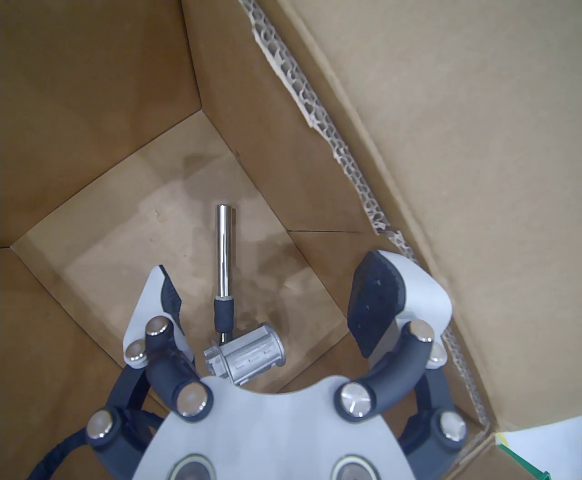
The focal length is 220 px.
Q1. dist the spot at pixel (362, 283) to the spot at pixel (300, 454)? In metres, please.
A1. About 0.069 m

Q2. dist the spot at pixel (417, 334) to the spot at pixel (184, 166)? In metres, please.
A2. About 0.219 m

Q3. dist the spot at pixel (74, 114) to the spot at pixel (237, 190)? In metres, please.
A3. About 0.128 m

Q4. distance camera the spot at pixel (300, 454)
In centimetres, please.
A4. About 4.9 cm

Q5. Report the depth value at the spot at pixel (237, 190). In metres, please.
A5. About 0.219 m

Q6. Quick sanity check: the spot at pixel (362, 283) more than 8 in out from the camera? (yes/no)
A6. No

